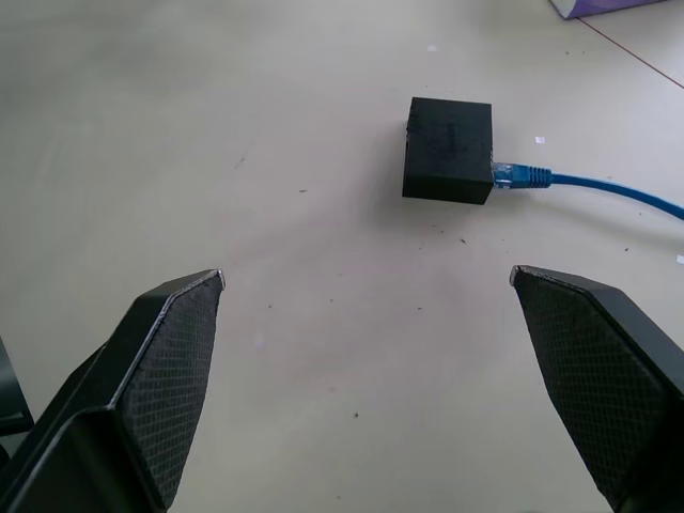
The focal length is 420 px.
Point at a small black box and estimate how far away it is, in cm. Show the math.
Location: (447, 168)
Edge pixels: (407, 148), (492, 154)
Size in pixels = √((492 - 407)² + (154 - 148)²) = 85 px
True size ≈ 4.3 cm
Depth = focal length × true size / size in pixels = 420 × 4.3 / 85 = 21.2 cm
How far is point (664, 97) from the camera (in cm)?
24.9
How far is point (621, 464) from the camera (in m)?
0.065
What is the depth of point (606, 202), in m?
0.217
